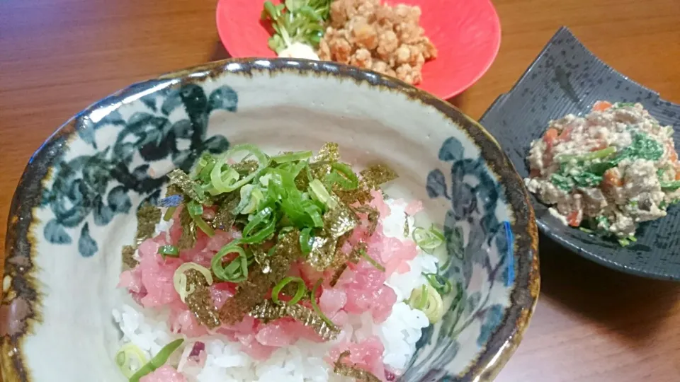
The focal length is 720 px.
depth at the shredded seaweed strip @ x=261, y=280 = 21.3 cm
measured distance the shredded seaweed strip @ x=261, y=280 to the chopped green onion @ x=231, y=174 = 3.5 cm
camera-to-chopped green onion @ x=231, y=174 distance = 22.3 cm
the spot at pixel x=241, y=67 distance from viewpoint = 23.9 cm
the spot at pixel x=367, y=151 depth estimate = 25.5 cm
